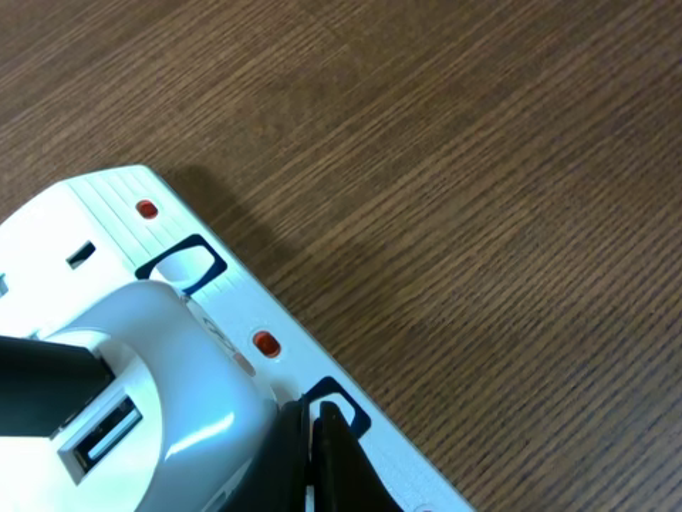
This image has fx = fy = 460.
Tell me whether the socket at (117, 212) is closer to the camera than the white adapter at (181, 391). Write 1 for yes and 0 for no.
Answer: 0
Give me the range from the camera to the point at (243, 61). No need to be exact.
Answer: 17 centimeters
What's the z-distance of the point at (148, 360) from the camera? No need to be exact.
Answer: 8 centimeters
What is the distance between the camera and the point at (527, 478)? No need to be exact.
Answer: 12 centimeters
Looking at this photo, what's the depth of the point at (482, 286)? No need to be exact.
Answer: 13 centimeters
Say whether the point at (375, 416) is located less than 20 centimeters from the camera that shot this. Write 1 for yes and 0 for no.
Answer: 1
